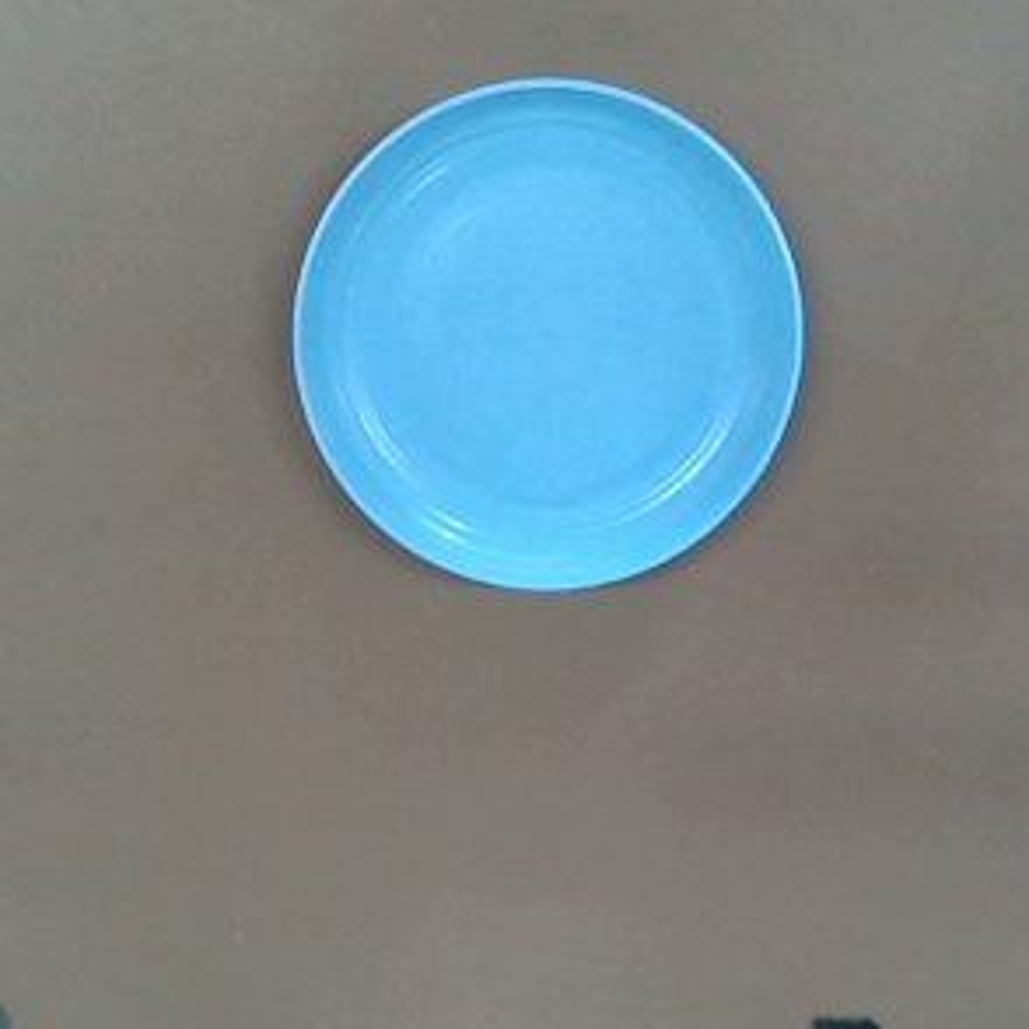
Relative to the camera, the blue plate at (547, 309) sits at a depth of 54.6 centimetres.
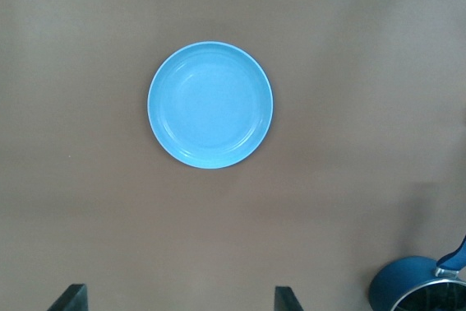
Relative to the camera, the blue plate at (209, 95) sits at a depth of 51.8 centimetres.
